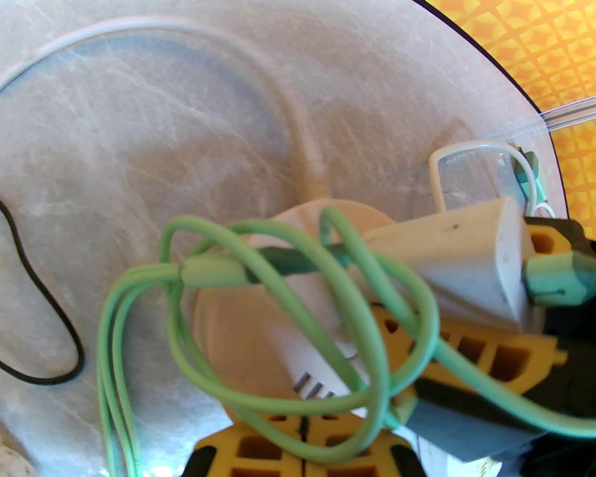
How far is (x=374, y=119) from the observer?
0.543ft

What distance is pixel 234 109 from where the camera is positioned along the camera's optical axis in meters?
0.126

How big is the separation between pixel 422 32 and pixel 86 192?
29.4cm

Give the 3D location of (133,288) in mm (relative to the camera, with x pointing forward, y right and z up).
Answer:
(95, -55, -13)

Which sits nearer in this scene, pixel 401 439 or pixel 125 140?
pixel 401 439

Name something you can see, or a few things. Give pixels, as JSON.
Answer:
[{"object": "green cable", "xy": [210, 273]}]

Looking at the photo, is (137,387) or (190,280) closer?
(190,280)

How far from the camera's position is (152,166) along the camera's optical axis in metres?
0.108

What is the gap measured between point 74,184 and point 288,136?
9.6 cm

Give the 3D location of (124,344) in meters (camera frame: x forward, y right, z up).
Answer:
(0.097, -0.062, -0.035)

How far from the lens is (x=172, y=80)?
0.113 meters

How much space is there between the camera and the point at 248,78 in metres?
0.130

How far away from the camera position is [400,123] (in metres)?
0.176

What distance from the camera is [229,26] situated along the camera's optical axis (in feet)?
0.419

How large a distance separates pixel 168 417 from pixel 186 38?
168 mm

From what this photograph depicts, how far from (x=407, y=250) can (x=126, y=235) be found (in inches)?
3.69

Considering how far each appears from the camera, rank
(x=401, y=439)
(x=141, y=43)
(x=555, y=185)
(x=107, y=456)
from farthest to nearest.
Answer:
(x=555, y=185)
(x=141, y=43)
(x=107, y=456)
(x=401, y=439)

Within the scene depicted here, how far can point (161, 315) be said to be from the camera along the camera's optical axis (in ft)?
0.345
